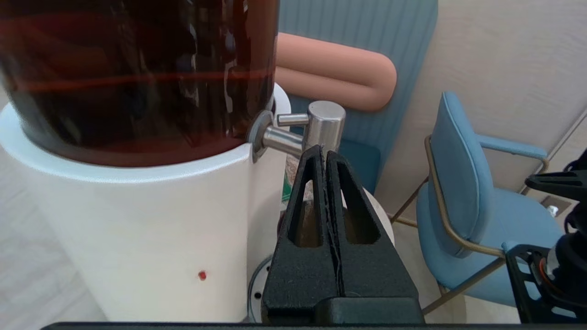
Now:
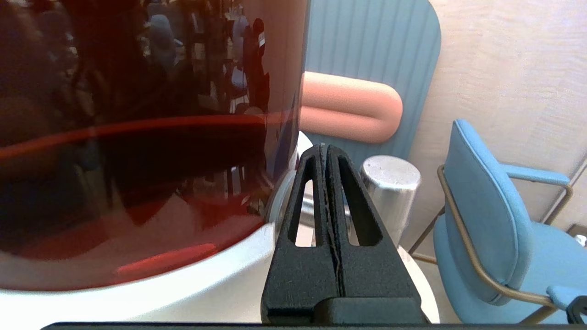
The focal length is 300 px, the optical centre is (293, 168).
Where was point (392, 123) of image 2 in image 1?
[386, 92]
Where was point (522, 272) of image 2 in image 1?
[481, 227]
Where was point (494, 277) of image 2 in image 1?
[458, 232]
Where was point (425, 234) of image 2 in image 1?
[410, 201]
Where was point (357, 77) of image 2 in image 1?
[354, 45]
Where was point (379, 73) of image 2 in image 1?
[376, 42]
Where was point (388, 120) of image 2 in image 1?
[382, 89]
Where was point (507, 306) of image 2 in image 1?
[468, 258]
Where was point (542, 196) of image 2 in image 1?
[522, 169]
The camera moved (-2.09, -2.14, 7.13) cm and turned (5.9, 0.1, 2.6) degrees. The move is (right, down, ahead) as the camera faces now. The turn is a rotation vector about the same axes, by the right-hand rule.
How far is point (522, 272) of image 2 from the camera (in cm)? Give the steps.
In image 1: (481, 227)
Lens distortion: small
Corrected for the turn = (481, 227) rotated by (-5.9, -0.1, -2.6) degrees = (488, 251)
Parallax in x = 488 − 522 = -34 px
Pixels from centre = 488 − 293 = 195 px
Depth = (focal length × move right − pixels from centre × move ahead) ÷ parallax = (300 × (-2.09) − 195 × 7.13) ÷ (-34) = (-627 − 1390.35) ÷ (-34) = -2017.35 ÷ (-34) = 59.3 cm
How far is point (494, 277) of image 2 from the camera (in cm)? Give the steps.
In image 1: (458, 232)
Lens distortion: small
Corrected for the turn = (458, 232) rotated by (-5.9, -0.1, -2.6) degrees = (465, 257)
Parallax in x = 465 − 494 = -29 px
Pixels from centre = 465 − 293 = 172 px
Depth = (focal length × move right − pixels from centre × move ahead) ÷ parallax = (300 × (-2.09) − 172 × 7.13) ÷ (-29) = (-627 − 1226.36) ÷ (-29) = -1853.36 ÷ (-29) = 63.9 cm
